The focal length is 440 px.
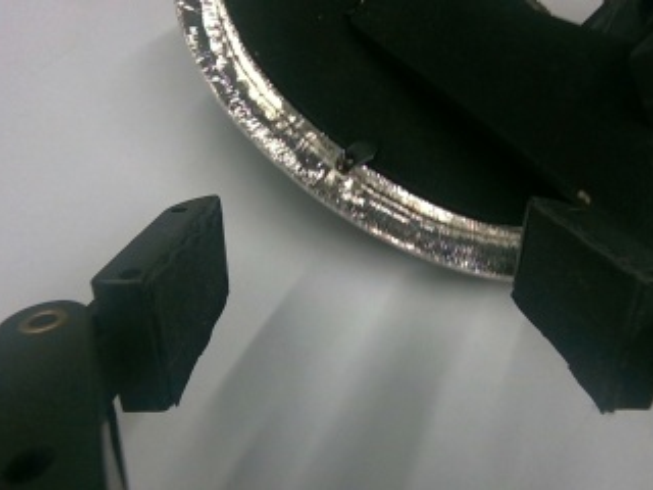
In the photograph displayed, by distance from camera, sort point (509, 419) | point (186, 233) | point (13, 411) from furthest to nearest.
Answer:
point (509, 419), point (186, 233), point (13, 411)

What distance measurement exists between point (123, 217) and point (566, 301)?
0.403 ft

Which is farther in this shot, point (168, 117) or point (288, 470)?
point (168, 117)

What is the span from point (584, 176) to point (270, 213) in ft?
0.32

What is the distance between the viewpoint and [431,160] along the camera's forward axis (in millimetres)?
122

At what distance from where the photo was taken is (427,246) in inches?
4.51

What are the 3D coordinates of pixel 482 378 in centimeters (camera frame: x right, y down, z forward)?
(4.3, 3.7, 12.0)

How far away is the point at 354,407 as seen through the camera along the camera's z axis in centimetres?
11.3

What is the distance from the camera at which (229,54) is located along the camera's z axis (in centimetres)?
12.3

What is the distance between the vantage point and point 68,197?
140 mm

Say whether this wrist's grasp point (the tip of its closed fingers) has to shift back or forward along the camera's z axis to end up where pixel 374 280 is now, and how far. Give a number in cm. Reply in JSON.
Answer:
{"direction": "forward", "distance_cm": 2.7}

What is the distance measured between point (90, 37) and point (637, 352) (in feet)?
0.69

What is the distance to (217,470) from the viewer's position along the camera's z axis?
0.10 m

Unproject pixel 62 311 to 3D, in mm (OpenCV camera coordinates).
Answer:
(-42, 11, 73)

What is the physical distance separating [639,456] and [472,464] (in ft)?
0.15

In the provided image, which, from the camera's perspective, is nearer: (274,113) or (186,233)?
(186,233)

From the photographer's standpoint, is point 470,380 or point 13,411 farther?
point 470,380

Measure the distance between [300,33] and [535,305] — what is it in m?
0.10

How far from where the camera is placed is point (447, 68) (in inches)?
4.98

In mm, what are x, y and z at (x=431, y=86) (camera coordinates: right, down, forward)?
(31, -46, 127)

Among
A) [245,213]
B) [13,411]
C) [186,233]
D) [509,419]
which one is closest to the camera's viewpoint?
[13,411]

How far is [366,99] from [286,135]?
0.03 metres

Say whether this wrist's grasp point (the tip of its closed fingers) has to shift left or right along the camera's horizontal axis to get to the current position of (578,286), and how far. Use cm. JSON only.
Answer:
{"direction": "right", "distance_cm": 3.9}

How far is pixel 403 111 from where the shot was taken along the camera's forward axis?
12.7 centimetres

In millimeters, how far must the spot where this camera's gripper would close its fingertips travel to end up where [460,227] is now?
28

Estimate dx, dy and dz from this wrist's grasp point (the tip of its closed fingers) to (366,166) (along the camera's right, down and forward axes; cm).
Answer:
(0.1, -1.6, 0.8)

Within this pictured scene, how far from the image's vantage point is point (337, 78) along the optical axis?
0.419ft
